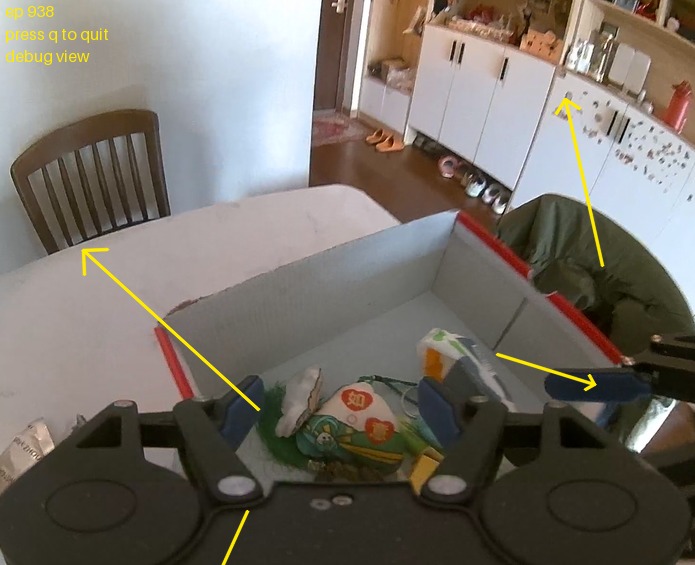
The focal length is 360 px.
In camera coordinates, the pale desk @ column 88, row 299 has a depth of 33.4 cm.
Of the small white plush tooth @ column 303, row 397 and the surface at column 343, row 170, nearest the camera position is the small white plush tooth @ column 303, row 397.
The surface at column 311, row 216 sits 47.8 cm from the camera.
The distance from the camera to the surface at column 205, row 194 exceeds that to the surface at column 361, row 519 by 111.6 cm.
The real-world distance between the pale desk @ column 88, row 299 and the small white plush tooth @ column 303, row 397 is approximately 29.1 cm.
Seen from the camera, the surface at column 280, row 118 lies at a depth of 113.0 cm.
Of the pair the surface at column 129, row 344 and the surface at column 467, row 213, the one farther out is the surface at column 467, row 213.
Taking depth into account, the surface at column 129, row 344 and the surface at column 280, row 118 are 103.5 cm apart.
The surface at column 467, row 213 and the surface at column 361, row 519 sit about 209.3 cm from each other.
